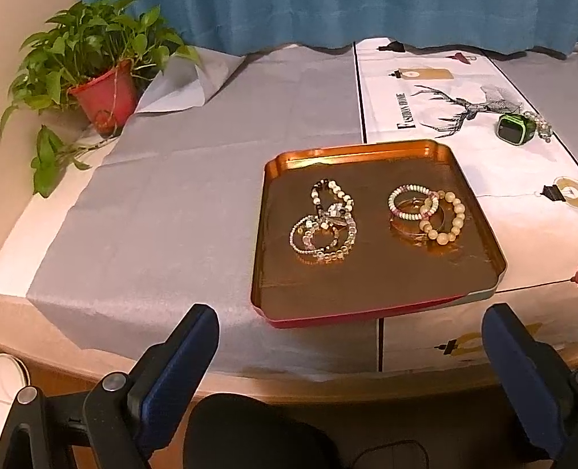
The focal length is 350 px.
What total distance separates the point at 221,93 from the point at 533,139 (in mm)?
628

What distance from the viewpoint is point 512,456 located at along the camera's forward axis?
55.3 centimetres

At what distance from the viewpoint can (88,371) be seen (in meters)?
0.82

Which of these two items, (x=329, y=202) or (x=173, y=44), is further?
(x=173, y=44)

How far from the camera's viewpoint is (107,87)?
60.8 centimetres

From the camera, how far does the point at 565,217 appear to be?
334 millimetres

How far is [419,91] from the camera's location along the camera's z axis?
23.08 inches

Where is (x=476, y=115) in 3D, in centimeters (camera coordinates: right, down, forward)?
(31.1, -20.1, 50.7)

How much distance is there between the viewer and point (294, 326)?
0.33 metres

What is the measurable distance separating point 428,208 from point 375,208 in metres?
0.06

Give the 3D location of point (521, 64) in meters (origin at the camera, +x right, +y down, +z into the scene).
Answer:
(0.541, -0.406, 0.629)

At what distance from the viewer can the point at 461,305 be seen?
1.013 feet

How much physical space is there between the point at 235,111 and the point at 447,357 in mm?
559

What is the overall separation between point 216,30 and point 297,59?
21.9 centimetres

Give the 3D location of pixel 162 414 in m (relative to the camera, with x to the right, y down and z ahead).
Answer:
(-0.035, 0.046, 0.079)

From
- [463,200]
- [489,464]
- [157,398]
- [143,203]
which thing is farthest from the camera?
[489,464]

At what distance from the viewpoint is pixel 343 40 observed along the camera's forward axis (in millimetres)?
730

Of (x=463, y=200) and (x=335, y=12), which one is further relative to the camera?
(x=335, y=12)

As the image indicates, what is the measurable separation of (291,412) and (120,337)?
48.7cm

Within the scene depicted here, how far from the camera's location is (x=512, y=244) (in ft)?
1.09

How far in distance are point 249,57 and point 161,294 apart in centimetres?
70.5

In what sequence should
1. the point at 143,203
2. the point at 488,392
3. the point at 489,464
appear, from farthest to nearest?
1. the point at 488,392
2. the point at 489,464
3. the point at 143,203
